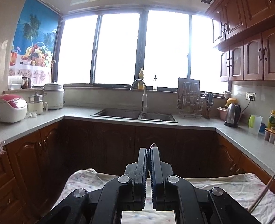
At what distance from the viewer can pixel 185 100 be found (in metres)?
1.496

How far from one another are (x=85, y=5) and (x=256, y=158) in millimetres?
2606

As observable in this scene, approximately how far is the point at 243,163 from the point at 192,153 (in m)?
0.561

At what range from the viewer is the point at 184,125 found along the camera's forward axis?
3.871ft

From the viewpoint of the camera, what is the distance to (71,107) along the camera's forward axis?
1717mm

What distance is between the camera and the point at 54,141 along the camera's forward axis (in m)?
1.133

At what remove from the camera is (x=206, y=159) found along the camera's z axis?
1.184 meters

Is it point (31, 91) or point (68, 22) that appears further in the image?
point (68, 22)

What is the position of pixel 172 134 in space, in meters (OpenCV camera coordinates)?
(0.295, 0.194, 1.184)

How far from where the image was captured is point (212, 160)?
109.6 centimetres

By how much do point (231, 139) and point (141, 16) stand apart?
1897mm

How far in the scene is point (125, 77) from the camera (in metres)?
1.917

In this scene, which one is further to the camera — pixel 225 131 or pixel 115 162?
pixel 115 162

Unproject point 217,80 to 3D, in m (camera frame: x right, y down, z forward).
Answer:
(1.049, -0.423, 1.649)

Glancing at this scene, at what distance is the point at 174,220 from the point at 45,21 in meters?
2.404

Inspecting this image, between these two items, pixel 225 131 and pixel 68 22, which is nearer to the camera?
pixel 225 131

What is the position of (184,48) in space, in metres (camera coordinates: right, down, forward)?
(0.640, -0.882, 1.765)

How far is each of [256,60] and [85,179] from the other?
1.426m

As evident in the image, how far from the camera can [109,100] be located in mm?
1795

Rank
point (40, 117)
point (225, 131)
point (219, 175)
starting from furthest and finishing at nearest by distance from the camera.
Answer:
1. point (40, 117)
2. point (225, 131)
3. point (219, 175)

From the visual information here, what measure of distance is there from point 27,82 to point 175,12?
2138 mm

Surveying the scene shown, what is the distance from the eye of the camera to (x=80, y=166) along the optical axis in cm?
134.0

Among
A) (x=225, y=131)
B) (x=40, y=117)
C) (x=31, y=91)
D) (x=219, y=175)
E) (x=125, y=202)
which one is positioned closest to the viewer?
(x=125, y=202)
